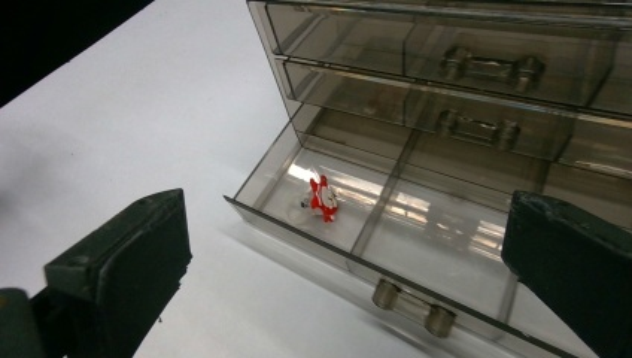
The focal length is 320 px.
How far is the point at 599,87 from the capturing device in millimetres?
112

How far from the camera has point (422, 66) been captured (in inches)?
5.58

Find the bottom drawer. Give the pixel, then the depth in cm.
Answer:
[386, 224], 18.7 cm

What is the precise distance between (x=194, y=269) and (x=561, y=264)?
7.23 inches

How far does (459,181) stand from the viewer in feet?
0.63

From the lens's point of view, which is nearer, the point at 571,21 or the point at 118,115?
the point at 571,21

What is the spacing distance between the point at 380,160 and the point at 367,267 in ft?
0.28

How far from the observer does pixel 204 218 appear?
0.22 m

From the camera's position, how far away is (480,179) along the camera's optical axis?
18.9 centimetres

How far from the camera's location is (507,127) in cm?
14.1

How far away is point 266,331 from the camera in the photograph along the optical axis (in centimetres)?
16.8

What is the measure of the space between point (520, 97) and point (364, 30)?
0.233ft

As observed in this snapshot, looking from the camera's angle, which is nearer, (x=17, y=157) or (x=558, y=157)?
(x=558, y=157)

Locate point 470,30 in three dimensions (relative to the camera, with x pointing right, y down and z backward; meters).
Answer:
(0.058, -0.056, -0.120)

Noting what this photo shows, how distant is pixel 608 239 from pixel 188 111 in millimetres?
297

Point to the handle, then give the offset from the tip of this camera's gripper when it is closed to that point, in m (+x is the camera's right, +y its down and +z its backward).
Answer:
[406, 306], offset (0.032, 0.048, -0.032)

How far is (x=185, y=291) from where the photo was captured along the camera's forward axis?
0.623ft

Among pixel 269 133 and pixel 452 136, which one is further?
pixel 269 133

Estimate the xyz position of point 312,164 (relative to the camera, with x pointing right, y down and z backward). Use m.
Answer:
(-0.002, -0.010, -0.224)
